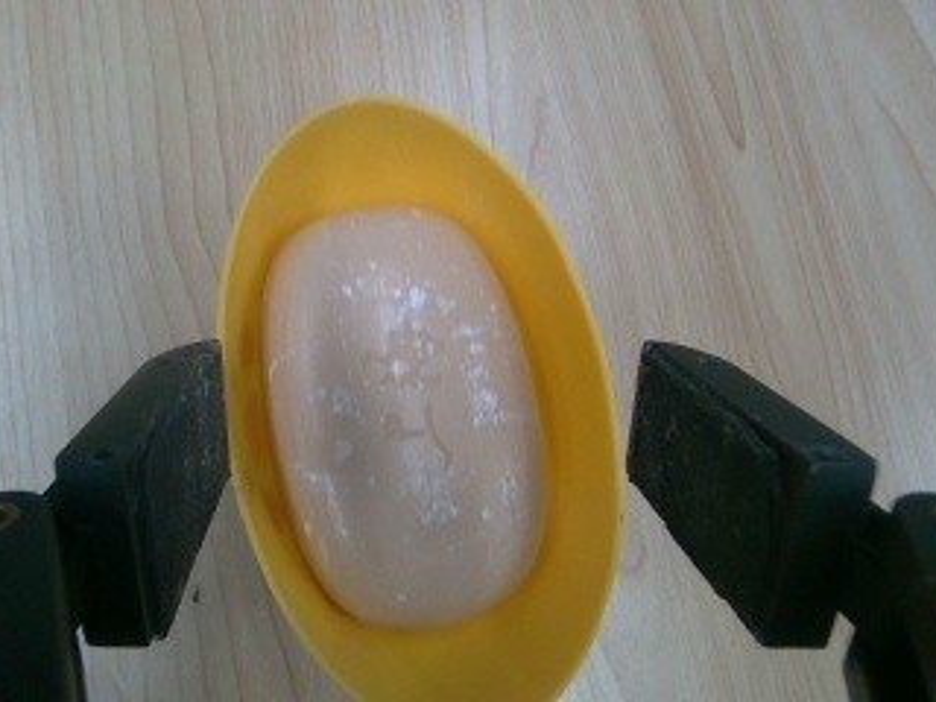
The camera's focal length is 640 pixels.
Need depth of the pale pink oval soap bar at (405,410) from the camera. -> 4.9 inches.
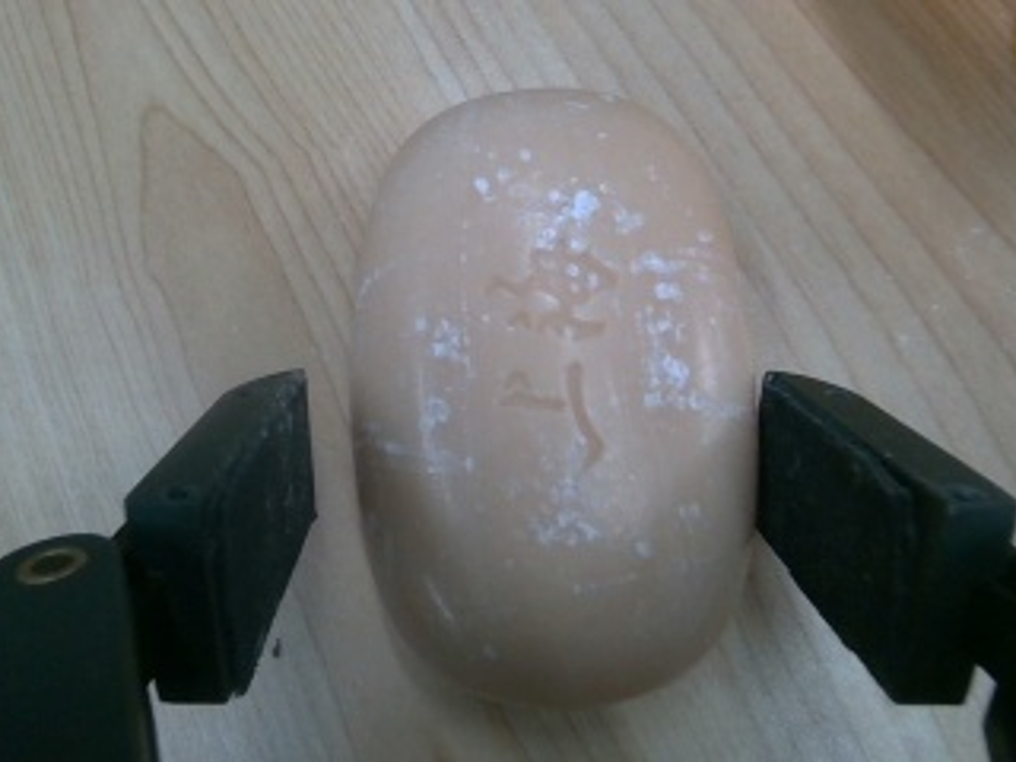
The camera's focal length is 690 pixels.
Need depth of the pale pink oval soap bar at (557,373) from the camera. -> 3.1 inches.
